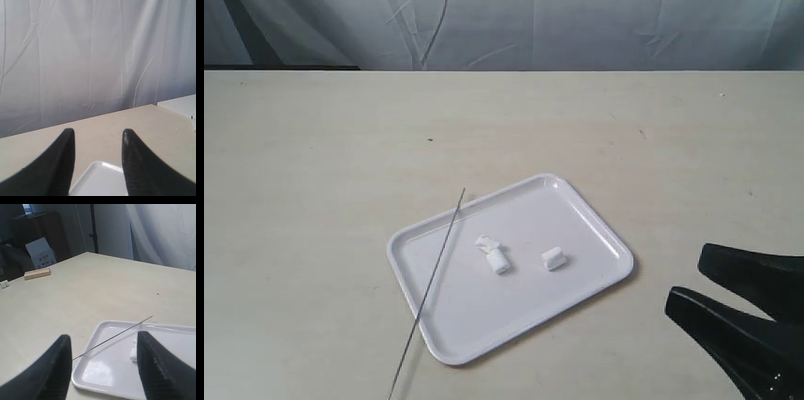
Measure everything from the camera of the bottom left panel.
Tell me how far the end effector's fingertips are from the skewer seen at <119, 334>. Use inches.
My estimate: 14.2 inches.
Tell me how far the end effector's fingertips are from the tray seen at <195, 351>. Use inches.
My estimate: 13.2 inches.
